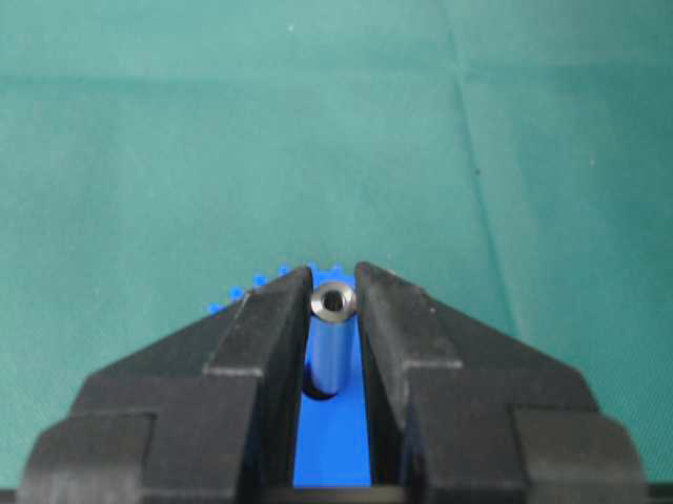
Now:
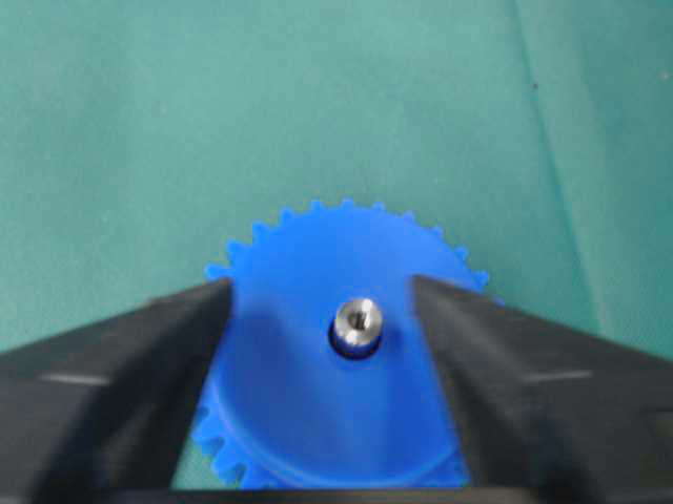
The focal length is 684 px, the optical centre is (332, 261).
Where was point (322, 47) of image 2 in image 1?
[291, 138]
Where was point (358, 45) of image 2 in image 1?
[322, 136]
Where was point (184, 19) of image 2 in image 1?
[171, 113]
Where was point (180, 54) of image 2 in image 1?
[167, 143]
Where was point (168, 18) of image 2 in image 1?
[157, 112]
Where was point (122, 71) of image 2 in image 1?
[116, 159]
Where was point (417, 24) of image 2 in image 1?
[375, 118]
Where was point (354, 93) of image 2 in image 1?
[319, 178]
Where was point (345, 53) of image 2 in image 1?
[311, 142]
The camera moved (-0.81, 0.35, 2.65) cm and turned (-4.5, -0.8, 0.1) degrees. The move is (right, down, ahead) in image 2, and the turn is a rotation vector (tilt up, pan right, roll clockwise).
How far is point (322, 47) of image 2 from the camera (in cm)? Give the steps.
Match in image 1: (291, 138)
Lens distortion: small
Corrected for the turn = (291, 138) rotated by (4.5, 0.8, -0.1) degrees = (300, 82)
Disparity in y = 82 - 47 = 35 px
Pixels from centre = 82 - 261 = -179 px
Depth = (focal length * move down - pixels from centre * move ahead) / disparity = (684 * 0.35 - (-179) * 2.65) / 35 = (239.4 - (-474.35)) / 35 = 713.75 / 35 = 20.4 cm
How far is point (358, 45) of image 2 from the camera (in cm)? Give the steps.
Match in image 1: (322, 136)
Lens distortion: small
Corrected for the turn = (322, 136) rotated by (4.5, 0.8, -0.1) degrees = (331, 80)
Disparity in y = 80 - 45 = 35 px
Pixels from centre = 80 - 261 = -181 px
Depth = (focal length * move down - pixels from centre * move ahead) / disparity = (684 * 0.35 - (-181) * 2.65) / 35 = (239.4 - (-479.65)) / 35 = 719.05 / 35 = 20.5 cm
